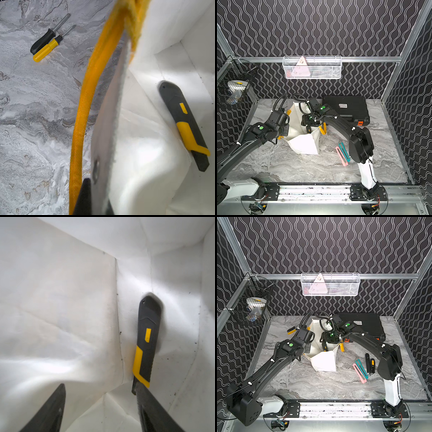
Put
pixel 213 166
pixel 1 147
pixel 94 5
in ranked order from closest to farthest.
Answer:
pixel 213 166 → pixel 1 147 → pixel 94 5

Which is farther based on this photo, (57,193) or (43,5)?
(43,5)

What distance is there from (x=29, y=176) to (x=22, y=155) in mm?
47

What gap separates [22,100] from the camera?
0.336 meters

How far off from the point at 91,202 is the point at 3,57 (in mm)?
454

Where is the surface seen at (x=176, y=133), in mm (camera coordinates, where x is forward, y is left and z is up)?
(283, -130, -46)

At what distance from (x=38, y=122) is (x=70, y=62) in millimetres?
159

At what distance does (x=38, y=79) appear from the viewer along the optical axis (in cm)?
34.5

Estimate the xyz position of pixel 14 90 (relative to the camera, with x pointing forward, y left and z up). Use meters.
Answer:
(0.344, 0.242, 0.041)

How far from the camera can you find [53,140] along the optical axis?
306mm

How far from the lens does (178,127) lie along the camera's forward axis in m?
0.282

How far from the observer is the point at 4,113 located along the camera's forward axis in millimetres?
333

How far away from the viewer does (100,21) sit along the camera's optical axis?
0.369 meters

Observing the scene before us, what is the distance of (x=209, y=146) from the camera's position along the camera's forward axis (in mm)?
281

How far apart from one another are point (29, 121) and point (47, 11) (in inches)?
11.80

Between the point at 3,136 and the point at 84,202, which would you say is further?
the point at 3,136

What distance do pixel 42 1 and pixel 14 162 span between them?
16.69 inches

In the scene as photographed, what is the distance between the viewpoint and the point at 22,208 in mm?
278

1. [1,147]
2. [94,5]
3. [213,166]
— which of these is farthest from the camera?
[94,5]

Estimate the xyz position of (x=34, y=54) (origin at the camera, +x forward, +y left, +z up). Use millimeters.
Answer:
(351, 192, 131)

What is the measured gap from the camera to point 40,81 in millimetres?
343

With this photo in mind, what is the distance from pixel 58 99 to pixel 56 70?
7.3 cm

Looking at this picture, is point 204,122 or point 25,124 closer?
point 204,122
